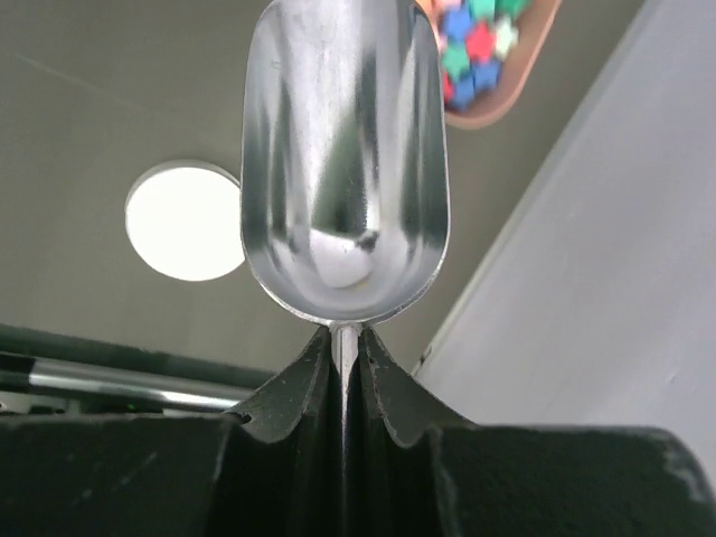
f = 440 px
Operator: distance from camera to the scoop @ (345,168)? (in mm) A rough figure will do.
Robot: 116 mm
Operator: Compute the depth of the spot at pixel (314,518) in camera coordinates. (in mm) A rough figure will do.
Robot: 61 mm
Operator: Camera distance of the spot at pixel (143,206)? (in mm) A rough figure will do.
Robot: 288 mm
Operator: The spot at pixel (118,374) or the spot at pixel (350,258): which one is nearer the camera?
Robot: the spot at pixel (350,258)
Operator: which one closer to camera, the spot at pixel (225,255) or the spot at pixel (203,408)?
Robot: the spot at pixel (225,255)
Operator: What's the spatial distance between the scoop @ (345,168) and the spot at pixel (203,408)? (in mm) A rough figure will do.
Robot: 348 mm
